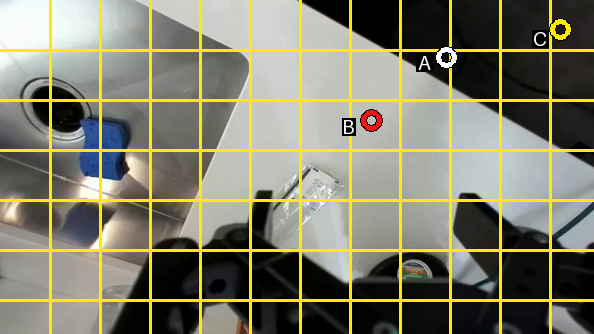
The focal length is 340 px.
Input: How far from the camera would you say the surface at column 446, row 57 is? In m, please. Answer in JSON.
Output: {"value_m": 1.216}
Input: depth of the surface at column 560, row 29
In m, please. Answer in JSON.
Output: {"value_m": 1.169}
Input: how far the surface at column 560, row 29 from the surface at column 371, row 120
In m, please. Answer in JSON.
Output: {"value_m": 1.159}
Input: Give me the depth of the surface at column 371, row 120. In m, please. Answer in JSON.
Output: {"value_m": 0.440}
